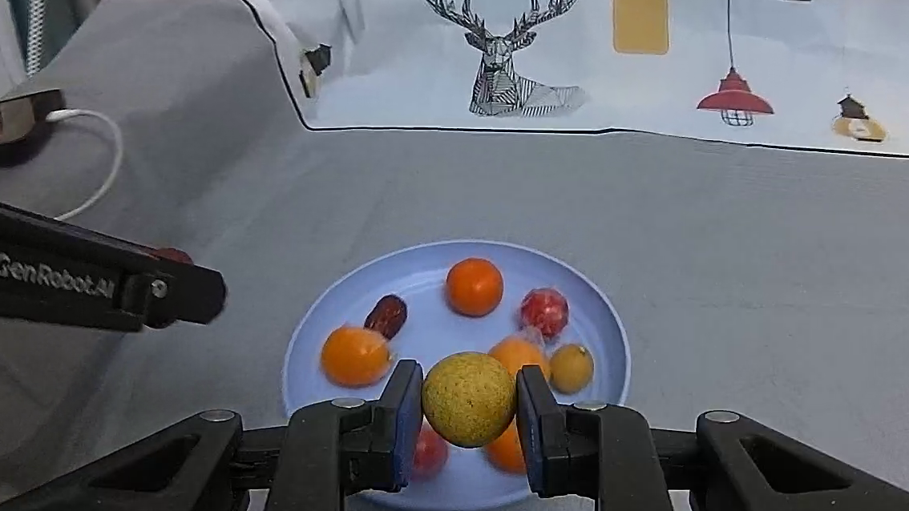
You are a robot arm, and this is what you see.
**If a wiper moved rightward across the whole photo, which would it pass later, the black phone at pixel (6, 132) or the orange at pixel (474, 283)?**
the orange

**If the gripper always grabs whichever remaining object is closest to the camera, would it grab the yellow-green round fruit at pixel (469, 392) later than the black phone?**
no

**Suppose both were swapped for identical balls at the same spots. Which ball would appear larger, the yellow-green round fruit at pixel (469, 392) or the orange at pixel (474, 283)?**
the yellow-green round fruit

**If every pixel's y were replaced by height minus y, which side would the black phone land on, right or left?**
left

